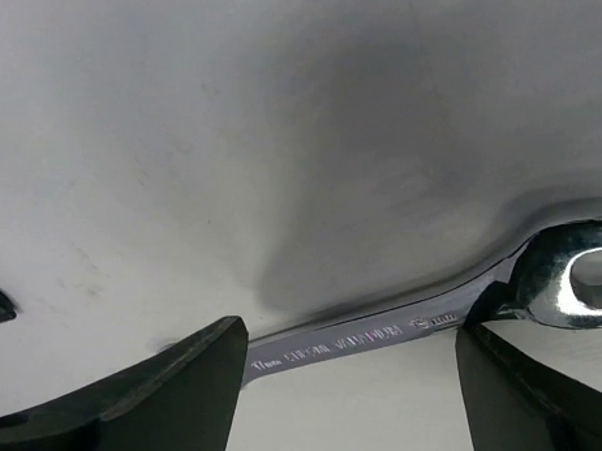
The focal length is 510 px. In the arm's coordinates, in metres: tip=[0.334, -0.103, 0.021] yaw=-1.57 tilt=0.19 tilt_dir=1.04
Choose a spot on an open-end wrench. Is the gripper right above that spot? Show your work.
Open-end wrench: pixel (527, 283)
Spot straight below the gripper: (357, 316)
Error right in the picture ≈ 0.044 m
Error up in the picture ≈ 0.027 m
Picture right, in the arm's axes = (cos(yaw), sin(yaw)) = (cos(-1.57), sin(-1.57)) = (0.001, -1.000)
Picture up, in the arm's axes = (-sin(yaw), cos(yaw)) = (1.000, 0.001)
Move = error right × picture right + error up × picture up = 0.044 × (0.001, -1.000) + 0.027 × (1.000, 0.001) = (0.027, -0.044) m
Target = tip + move = (0.334, -0.103) + (0.027, -0.044) = (0.361, -0.147) m
Distance to move = √(0.027² + (-0.044)²) = 0.052 m
Lined up (within 0.02 m)? 0.052 ≥ 0.02, so no
